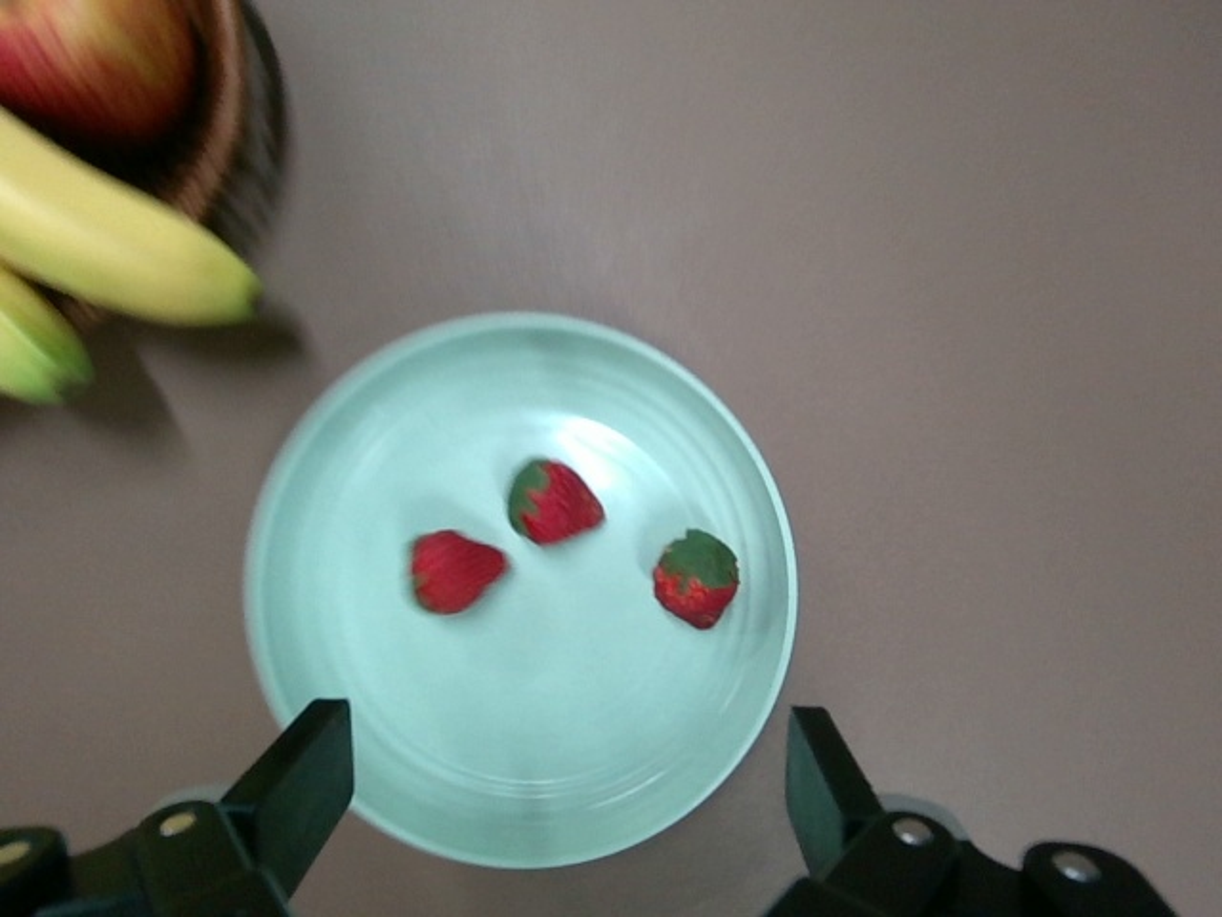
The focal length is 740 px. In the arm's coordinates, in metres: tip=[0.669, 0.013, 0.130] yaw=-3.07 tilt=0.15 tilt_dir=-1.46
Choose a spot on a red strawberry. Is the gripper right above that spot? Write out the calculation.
Red strawberry: pixel (455, 568)
Going straight down, the gripper lands at: (593, 648)
Gap right in the picture ≈ -0.048 m
Gap up in the picture ≈ 0.033 m
Picture right, in the arm's axes = (cos(yaw), sin(yaw)) = (cos(-3.07), sin(-3.07)) = (-0.997, -0.072)
Picture up, in the arm's axes = (-sin(yaw), cos(yaw)) = (0.072, -0.997)
Move = gap right × picture right + gap up × picture up = -0.048 × (-0.997, -0.072) + 0.033 × (0.072, -0.997) = (0.050, -0.029) m
New position = tip + move = (0.669, 0.013) + (0.050, -0.029) = (0.719, -0.016) m
Length of the move = √(0.050² + (-0.029)²) = 0.058 m
Lined up (within 0.02 m)? 0.058 ≥ 0.02, so no
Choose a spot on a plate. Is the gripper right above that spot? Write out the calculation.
Plate: pixel (541, 726)
Going straight down, the gripper lands at: (593, 648)
Gap right in the picture ≈ -0.020 m
Gap up in the picture ≈ -0.030 m
Picture right, in the arm's axes = (cos(yaw), sin(yaw)) = (cos(-3.07), sin(-3.07)) = (-0.997, -0.072)
Picture up, in the arm's axes = (-sin(yaw), cos(yaw)) = (0.072, -0.997)
Move = gap right × picture right + gap up × picture up = -0.020 × (-0.997, -0.072) + (-0.030) × (0.072, -0.997) = (0.018, 0.031) m
New position = tip + move = (0.669, 0.013) + (0.018, 0.031) = (0.687, 0.044) m
Length of the move = √(0.018² + 0.031²) = 0.036 m
Lined up (within 0.02 m)? 0.036 ≥ 0.02, so no
